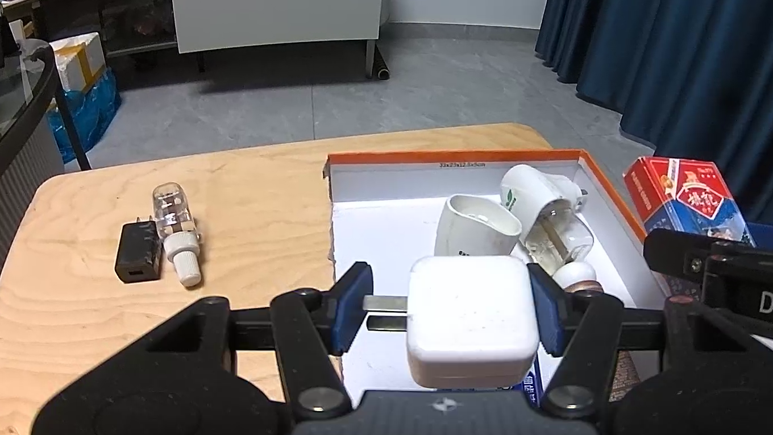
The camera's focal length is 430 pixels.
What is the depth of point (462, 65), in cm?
154.6
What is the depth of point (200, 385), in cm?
5.6
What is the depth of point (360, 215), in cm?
33.6
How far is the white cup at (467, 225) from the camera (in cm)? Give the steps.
True size ~ 5.5 cm
Endpoints: (437, 225), (520, 225)
Size in pixels = 520 - 437 = 83 px
Distance = focal length * true size / size in pixels = 430 * 5.5 / 83 = 28.5 cm
